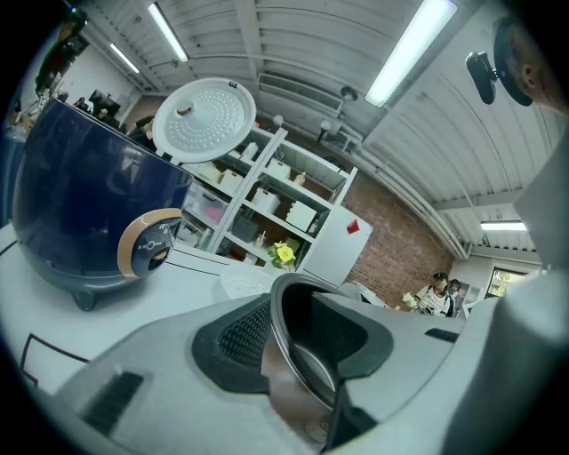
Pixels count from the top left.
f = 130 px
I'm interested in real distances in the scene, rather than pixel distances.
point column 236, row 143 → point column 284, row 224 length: 111 cm
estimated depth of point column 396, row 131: 127 cm
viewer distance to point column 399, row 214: 200 cm
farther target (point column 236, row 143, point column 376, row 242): point column 376, row 242
